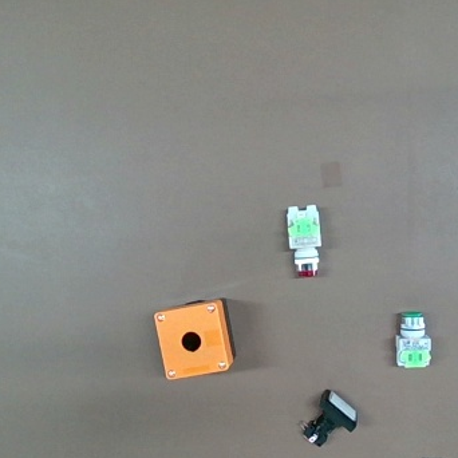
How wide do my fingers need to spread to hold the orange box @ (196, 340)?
80 mm
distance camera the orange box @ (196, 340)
581 mm
